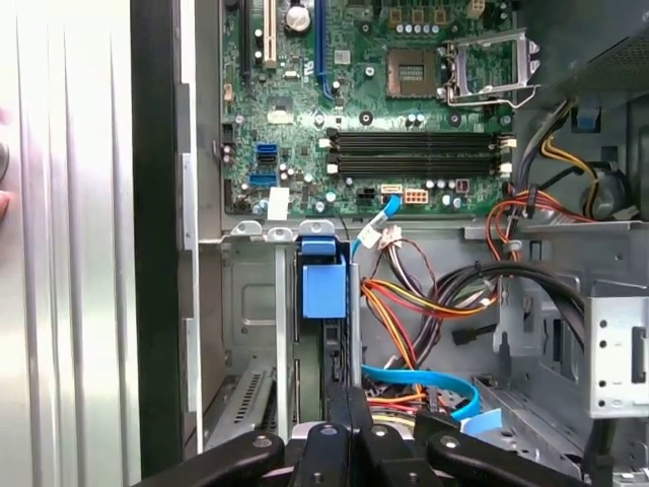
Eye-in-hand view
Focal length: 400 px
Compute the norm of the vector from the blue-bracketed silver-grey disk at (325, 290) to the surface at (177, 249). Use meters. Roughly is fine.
0.07
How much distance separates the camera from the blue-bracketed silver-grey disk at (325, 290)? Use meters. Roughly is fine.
0.20
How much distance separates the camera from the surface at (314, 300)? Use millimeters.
198
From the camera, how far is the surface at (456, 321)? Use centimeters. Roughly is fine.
36
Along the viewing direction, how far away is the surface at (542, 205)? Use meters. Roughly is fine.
0.30
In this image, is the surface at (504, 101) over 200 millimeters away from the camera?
yes
